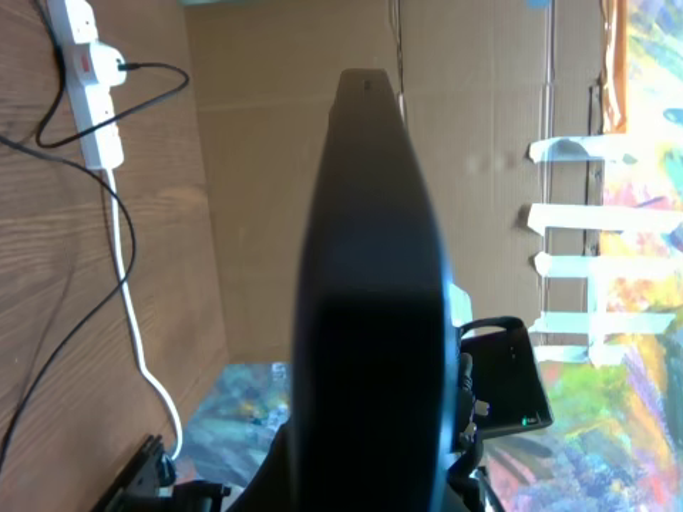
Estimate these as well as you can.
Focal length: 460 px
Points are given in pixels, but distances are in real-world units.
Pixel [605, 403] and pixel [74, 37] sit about 50.1 in from each other.
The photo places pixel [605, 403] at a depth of 43.8 in.
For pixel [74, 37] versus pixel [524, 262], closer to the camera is pixel [74, 37].
